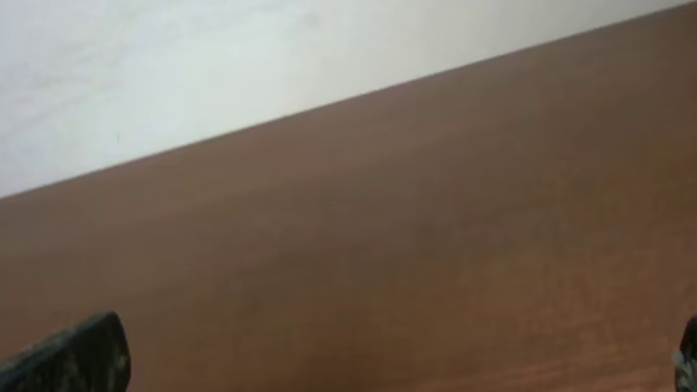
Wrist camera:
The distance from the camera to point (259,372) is 34.4 cm.
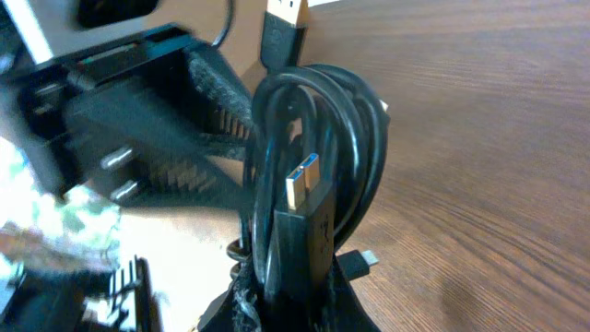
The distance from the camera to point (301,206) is 8.1 cm.
